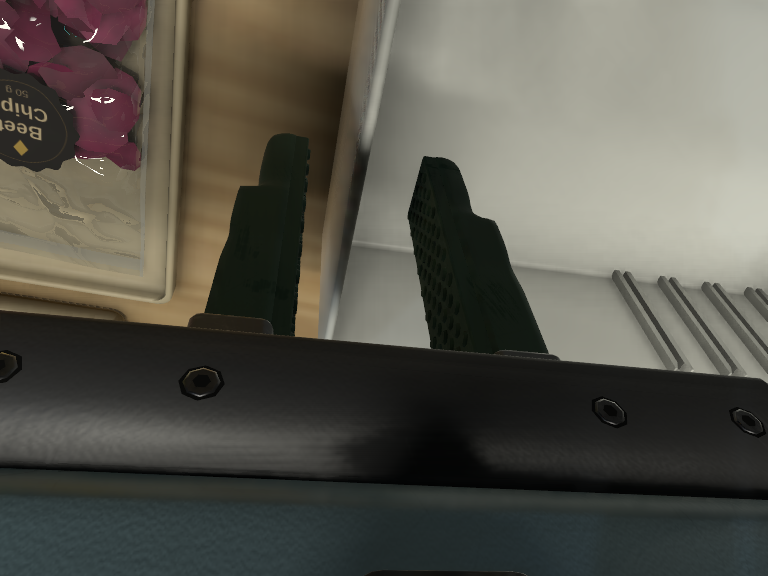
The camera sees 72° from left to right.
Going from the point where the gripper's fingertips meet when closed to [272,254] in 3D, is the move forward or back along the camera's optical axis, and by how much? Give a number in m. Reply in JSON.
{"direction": "back", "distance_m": 0.051}

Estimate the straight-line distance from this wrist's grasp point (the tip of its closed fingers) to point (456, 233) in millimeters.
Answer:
43

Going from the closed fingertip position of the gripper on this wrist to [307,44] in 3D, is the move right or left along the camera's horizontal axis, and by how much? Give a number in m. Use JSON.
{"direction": "left", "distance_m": 0.025}

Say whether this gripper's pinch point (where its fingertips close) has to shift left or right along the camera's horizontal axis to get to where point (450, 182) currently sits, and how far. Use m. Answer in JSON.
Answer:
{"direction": "right", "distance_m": 0.023}

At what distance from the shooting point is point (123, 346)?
0.061 metres

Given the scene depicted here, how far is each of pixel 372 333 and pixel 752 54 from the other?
205mm

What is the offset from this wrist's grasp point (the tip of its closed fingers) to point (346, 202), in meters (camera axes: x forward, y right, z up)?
(0.013, -0.005, -0.005)

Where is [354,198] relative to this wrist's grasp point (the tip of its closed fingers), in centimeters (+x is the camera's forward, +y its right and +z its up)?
(0.2, -0.2, -0.6)

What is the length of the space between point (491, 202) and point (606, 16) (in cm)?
9.4

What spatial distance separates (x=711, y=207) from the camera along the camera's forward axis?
28.2cm

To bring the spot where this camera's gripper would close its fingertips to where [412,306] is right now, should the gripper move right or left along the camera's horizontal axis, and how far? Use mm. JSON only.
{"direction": "right", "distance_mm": 20}

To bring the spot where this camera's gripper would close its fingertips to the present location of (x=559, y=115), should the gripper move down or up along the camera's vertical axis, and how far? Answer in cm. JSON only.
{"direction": "up", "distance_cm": 4.8}

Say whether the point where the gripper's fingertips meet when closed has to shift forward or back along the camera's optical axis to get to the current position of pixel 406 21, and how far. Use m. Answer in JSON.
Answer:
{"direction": "forward", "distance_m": 0.062}

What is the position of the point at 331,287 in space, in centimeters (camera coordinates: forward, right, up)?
(18.3, -1.8, 0.0)

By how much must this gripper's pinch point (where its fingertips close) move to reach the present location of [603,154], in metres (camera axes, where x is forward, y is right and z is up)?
(0.107, 0.113, 0.034)

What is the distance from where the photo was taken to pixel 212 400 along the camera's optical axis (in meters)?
0.058

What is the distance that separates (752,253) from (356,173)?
0.272 meters

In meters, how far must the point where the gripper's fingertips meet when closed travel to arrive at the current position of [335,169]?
0.086

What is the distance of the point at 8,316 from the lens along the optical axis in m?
0.061

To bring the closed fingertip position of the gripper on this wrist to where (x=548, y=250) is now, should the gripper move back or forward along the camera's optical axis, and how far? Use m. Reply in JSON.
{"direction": "forward", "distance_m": 0.144}
